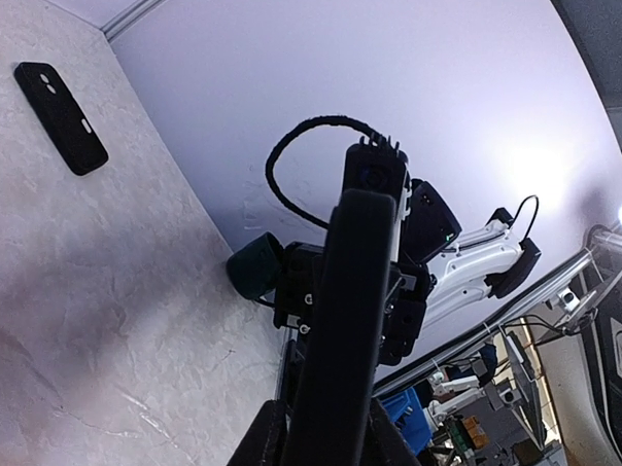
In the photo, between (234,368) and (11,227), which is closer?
(11,227)

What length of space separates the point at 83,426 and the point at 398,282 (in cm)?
22.8

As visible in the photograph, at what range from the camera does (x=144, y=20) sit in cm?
64.2

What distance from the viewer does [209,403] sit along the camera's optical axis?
0.33 m

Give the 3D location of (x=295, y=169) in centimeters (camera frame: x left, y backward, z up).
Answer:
(3.2, -71.1, 12.6)

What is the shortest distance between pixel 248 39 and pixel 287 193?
328 mm

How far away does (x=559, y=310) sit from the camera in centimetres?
75.4

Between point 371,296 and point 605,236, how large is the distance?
926 mm

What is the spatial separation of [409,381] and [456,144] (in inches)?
21.41

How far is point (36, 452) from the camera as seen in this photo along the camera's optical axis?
13.6 cm

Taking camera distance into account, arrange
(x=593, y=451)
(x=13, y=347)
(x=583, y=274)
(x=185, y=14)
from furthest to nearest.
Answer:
1. (x=593, y=451)
2. (x=583, y=274)
3. (x=185, y=14)
4. (x=13, y=347)

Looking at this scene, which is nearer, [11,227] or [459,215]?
[11,227]

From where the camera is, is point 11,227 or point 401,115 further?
point 401,115

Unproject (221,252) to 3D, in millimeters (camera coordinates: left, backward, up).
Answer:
(152, -608, -33)

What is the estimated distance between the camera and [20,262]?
0.663 ft

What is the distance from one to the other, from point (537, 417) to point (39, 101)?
1080 mm

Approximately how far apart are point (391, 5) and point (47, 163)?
2.228 ft

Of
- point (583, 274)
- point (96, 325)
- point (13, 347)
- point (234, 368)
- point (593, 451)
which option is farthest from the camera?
point (593, 451)

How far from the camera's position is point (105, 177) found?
14.81 inches

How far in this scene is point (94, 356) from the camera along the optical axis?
227 millimetres

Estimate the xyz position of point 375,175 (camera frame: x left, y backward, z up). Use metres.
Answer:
(-0.036, -0.200, 0.032)

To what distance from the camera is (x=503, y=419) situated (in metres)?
3.42

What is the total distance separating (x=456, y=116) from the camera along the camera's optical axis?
68.4 centimetres
